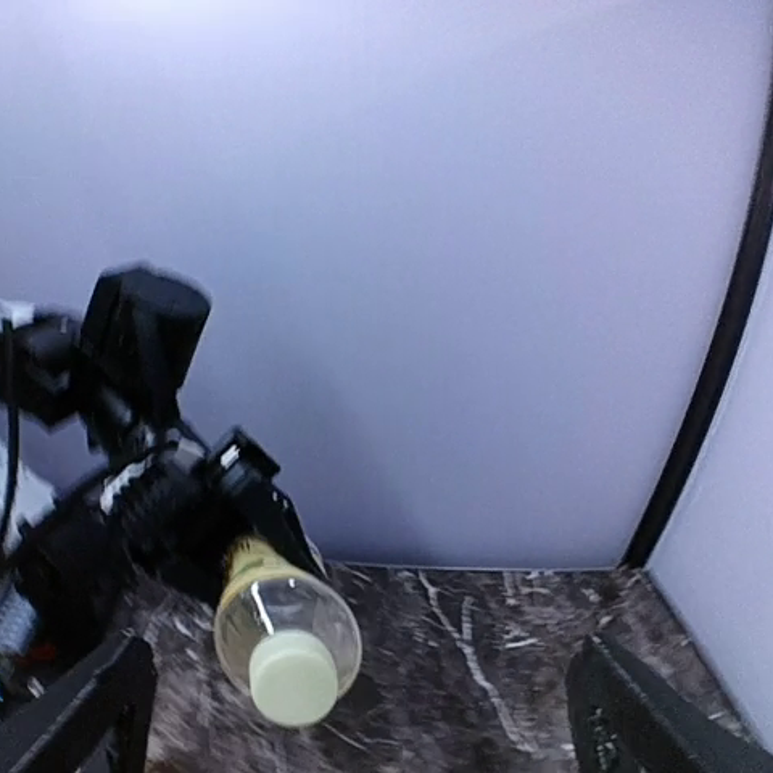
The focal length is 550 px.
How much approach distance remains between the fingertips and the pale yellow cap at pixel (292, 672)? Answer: 42mm.
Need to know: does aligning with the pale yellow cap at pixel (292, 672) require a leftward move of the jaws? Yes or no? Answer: Yes.
